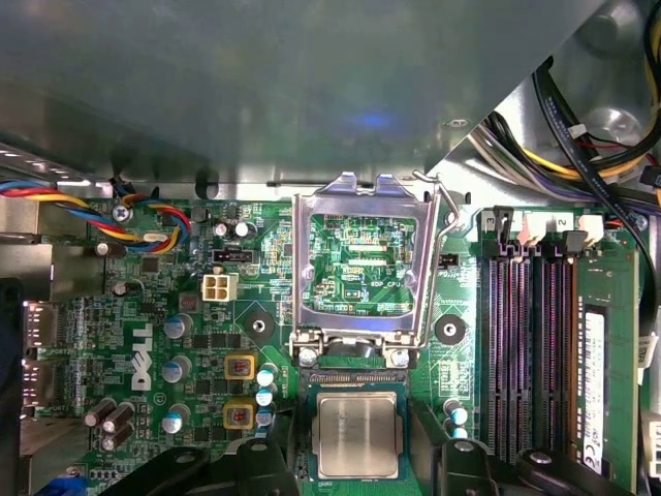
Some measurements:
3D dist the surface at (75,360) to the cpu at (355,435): 0.11 m
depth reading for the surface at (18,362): 0.11 m
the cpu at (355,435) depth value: 0.15 m
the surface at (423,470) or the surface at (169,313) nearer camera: The surface at (423,470)
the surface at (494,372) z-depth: 0.16 m
